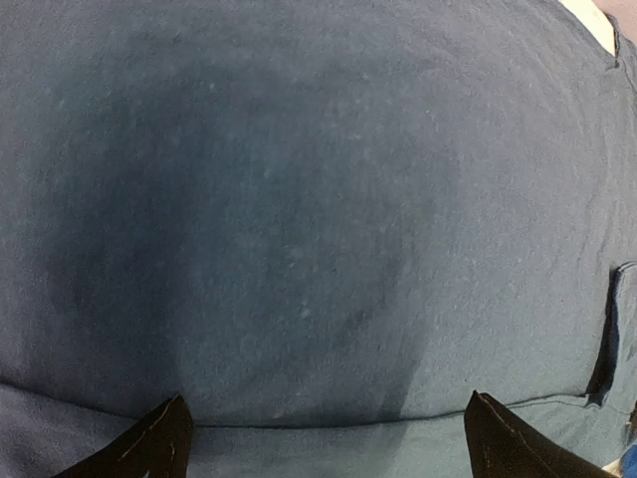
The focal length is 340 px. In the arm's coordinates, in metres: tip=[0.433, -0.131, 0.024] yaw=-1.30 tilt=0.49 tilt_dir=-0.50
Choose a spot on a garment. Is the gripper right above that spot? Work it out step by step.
Garment: at (319, 219)
Going straight down, the gripper lands at: (310, 394)
Gap right in the image ≈ 0.005 m
Gap up in the image ≈ 0.060 m
Image right, in the arm's axes = (cos(yaw), sin(yaw)) = (cos(-1.30), sin(-1.30)) = (0.267, -0.964)
Image up, in the arm's axes = (-sin(yaw), cos(yaw)) = (0.964, 0.267)
Move = gap right × image right + gap up × image up = 0.005 × (0.267, -0.964) + 0.060 × (0.964, 0.267) = (0.059, 0.011) m
New position = tip + move = (0.433, -0.131) + (0.059, 0.011) = (0.492, -0.120) m
Distance to move = √(0.059² + 0.011²) = 0.060 m
Lined up (within 0.02 m)? 0.060 ≥ 0.02, so no
